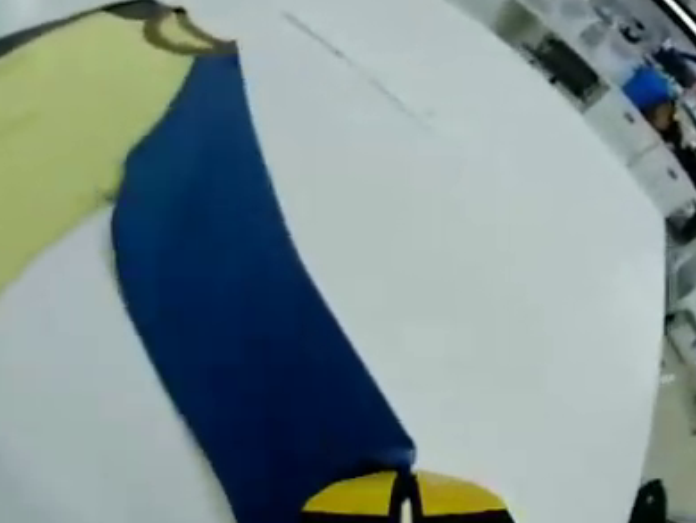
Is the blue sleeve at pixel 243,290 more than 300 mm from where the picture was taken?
No.
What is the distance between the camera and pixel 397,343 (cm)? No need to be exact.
26 cm.
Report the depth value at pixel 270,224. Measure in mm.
260 mm.
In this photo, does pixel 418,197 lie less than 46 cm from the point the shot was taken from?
Yes.
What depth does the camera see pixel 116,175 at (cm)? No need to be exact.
24 cm.
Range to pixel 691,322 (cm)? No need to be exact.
131 cm.
